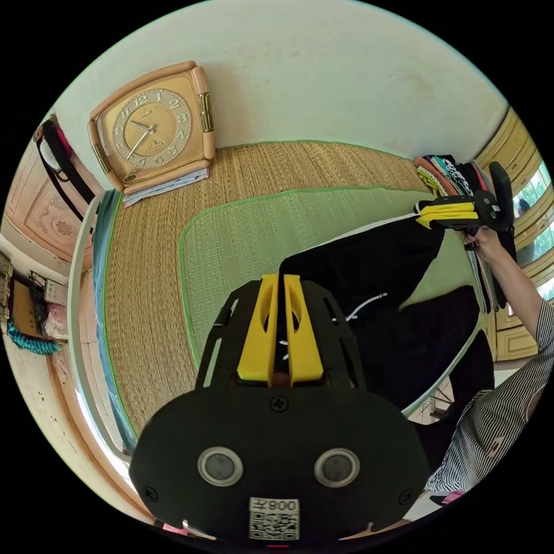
Does the point at <175, 172> fall at a range of less than 970 mm from the camera? (Y/N) Answer: Y
Is it the case that the point at <235, 183> lies farther from the camera than the point at <194, 293>? (Y/N) Answer: Y
How far is the point at <317, 183> from me, looking through this camera? Measure in mm. Answer: 487
Range to the point at <172, 268>? Measure in mm. Answer: 368
